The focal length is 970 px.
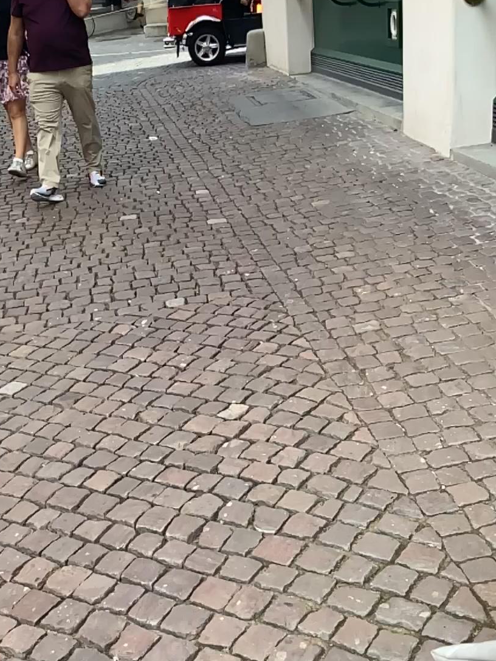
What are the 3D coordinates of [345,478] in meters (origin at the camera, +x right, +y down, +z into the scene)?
(0.28, 0.43, 2.82)

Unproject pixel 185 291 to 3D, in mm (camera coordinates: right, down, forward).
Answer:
(-292, -184, 4549)

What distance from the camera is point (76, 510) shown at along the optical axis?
2.82 meters

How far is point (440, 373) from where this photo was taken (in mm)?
3407

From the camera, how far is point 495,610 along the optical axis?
220 centimetres

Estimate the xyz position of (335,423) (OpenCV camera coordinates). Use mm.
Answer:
(283, 300, 3142)

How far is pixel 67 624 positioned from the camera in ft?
7.62

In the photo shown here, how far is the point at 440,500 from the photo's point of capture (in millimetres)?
2649

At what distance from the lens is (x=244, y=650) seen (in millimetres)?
2162

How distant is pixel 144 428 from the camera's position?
3.26 meters

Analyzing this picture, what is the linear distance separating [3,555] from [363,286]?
2229mm

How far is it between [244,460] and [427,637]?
970mm

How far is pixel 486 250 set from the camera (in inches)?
181

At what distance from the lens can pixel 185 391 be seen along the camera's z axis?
350 centimetres
